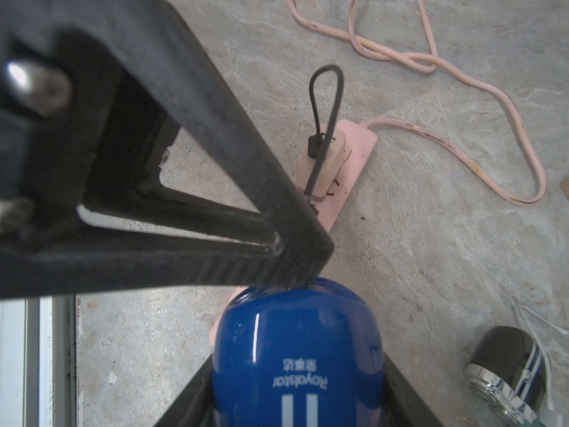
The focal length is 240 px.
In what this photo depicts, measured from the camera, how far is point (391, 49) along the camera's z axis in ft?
1.021

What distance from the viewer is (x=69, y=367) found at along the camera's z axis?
0.192 m

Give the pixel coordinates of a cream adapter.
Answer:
(329, 161)

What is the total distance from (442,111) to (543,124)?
0.492ft

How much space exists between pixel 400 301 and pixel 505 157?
9.06 inches

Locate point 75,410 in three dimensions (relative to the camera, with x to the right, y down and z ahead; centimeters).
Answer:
(-16.0, 14.1, 18.4)

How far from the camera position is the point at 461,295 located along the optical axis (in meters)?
0.234

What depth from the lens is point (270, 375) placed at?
0.209ft

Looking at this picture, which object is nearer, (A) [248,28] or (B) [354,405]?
(B) [354,405]

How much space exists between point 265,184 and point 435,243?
25.4 centimetres

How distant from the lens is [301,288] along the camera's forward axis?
7.5cm

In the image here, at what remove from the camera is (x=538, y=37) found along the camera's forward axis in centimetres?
36.3

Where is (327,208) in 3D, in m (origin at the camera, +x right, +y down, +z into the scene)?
(0.043, -0.004, 0.235)

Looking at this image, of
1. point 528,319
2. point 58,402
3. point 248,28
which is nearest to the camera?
point 58,402

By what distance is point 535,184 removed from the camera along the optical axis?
11.21 inches

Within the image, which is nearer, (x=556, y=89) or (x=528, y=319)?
(x=528, y=319)

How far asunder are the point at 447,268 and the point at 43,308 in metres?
0.371

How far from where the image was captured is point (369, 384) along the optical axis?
0.068 metres
